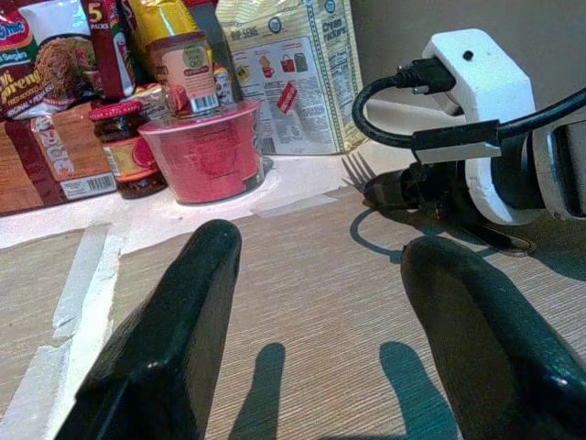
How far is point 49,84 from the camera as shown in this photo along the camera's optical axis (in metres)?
0.43

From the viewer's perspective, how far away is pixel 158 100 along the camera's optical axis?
463 millimetres

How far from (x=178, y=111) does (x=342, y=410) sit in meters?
0.35

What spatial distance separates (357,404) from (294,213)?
0.20 m

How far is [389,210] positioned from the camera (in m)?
0.29

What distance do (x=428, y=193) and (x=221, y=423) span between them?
0.18 metres

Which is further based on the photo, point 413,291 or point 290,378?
point 290,378

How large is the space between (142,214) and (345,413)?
325 millimetres

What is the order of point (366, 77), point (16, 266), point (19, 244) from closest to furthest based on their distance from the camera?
point (16, 266)
point (19, 244)
point (366, 77)

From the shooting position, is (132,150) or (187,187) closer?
(187,187)

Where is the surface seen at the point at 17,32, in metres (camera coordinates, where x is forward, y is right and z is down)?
(0.401, -0.302, -0.202)

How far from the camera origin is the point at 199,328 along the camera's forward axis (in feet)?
0.21

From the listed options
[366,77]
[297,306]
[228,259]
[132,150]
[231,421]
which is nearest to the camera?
[228,259]

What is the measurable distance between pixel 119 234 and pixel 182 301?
326 millimetres

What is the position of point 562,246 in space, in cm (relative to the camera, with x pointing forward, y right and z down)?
(21.3, 15.5, 1.6)

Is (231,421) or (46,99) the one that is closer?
(231,421)

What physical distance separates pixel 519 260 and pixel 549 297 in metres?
0.03

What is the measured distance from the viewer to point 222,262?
0.277 ft

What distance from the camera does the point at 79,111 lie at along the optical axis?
44.5 cm

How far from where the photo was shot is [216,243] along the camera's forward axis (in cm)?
9.0

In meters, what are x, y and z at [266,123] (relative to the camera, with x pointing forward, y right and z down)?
(0.490, -0.038, -0.126)

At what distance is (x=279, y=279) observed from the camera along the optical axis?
23.6 centimetres

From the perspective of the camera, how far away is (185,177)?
375mm
